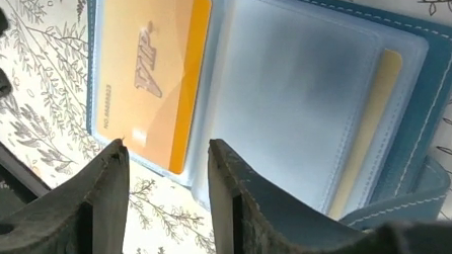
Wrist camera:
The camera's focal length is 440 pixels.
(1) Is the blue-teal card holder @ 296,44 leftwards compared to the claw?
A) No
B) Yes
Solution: A)
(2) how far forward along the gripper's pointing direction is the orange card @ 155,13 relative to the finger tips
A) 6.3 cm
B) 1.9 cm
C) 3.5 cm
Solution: A)
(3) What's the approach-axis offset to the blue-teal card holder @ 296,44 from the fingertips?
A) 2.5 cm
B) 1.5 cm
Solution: A)
